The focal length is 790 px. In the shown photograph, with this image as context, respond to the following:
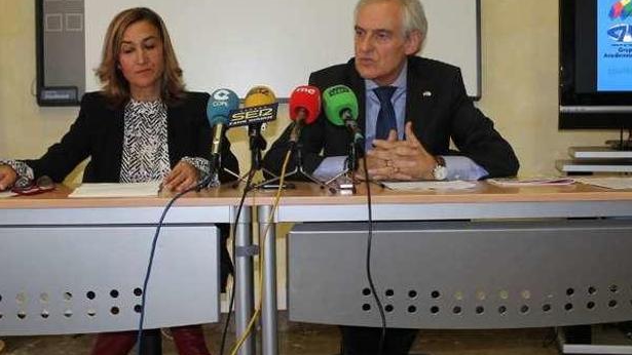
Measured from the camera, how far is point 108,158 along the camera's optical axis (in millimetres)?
2372

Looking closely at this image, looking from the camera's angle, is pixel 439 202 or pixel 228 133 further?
pixel 228 133

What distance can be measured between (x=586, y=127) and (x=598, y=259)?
162cm

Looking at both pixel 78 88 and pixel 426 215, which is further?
pixel 78 88

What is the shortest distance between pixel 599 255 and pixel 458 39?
1.95m

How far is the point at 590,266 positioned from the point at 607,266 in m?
0.04

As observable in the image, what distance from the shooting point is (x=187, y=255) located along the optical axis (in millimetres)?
1616

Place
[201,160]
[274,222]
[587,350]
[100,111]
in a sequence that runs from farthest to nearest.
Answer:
[587,350] > [100,111] > [201,160] > [274,222]

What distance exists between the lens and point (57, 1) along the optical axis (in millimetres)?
3390

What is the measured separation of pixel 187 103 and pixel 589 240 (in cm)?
130

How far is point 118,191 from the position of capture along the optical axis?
5.71 feet

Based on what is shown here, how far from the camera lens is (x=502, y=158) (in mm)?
2188

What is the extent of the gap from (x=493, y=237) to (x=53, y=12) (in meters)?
2.48

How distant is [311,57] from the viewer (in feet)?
11.3

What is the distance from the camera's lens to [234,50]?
344 centimetres

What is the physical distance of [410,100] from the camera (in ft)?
7.73

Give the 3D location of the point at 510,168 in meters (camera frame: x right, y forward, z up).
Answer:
(0.53, 2.18, 0.02)

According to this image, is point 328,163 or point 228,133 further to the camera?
point 228,133

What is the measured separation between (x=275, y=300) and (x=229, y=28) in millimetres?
2041

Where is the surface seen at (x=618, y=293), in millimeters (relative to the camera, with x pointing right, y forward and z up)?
(625, 1654, -241)

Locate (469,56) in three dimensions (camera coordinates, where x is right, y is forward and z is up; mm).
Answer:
(668, 3441, 527)

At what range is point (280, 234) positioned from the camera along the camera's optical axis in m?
3.41

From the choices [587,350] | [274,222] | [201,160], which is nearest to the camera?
[274,222]
